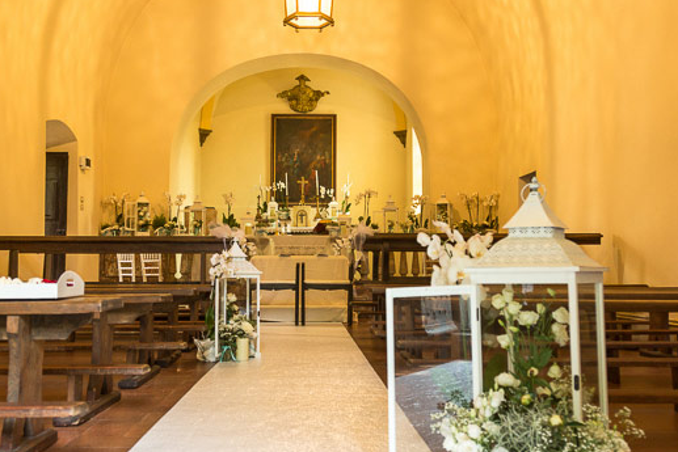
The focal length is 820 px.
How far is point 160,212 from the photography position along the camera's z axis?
11619 millimetres

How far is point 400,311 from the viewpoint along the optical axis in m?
2.71

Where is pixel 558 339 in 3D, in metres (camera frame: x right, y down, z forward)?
(0.60, 0.31, 2.30)

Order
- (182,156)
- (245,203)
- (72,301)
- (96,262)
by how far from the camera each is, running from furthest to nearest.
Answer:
(245,203)
(182,156)
(96,262)
(72,301)

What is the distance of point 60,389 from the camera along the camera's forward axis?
179 inches

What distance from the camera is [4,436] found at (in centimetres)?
294

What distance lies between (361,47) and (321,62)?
669 mm

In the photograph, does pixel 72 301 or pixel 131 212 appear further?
pixel 131 212

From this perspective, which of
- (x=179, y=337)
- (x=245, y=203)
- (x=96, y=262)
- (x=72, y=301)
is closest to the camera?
(x=72, y=301)

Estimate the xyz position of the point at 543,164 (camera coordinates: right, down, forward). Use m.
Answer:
(2.39, -0.72, 9.67)

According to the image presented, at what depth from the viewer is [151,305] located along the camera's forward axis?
3.94 meters

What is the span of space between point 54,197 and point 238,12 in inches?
145

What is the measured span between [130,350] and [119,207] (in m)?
6.63

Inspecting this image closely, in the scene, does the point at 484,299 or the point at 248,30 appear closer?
the point at 484,299

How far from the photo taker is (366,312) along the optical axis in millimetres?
9231

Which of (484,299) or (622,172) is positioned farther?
(622,172)

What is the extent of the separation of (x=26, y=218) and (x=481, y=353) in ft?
24.4

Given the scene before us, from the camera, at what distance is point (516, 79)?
34.8 ft

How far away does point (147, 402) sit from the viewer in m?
4.23

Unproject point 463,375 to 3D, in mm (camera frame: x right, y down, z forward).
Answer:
(375, 449, 2515)

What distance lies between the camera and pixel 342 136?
17.4 metres

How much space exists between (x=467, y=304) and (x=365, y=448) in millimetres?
921

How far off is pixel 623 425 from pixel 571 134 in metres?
5.72
